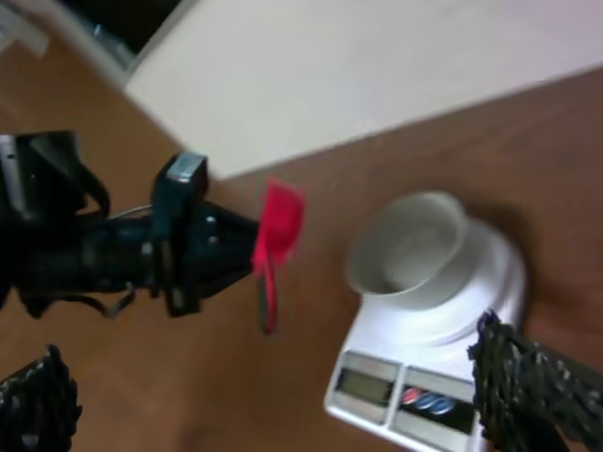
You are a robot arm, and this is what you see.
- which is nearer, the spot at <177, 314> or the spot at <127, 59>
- The spot at <177, 314> is closer to the camera.
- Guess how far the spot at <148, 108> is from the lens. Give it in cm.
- Estimated at 101 cm.
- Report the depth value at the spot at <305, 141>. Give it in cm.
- The depth is 84 cm.
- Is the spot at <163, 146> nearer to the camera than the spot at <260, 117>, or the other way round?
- Pretty sure it's the spot at <260, 117>.
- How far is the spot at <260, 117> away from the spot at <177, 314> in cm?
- 60 cm
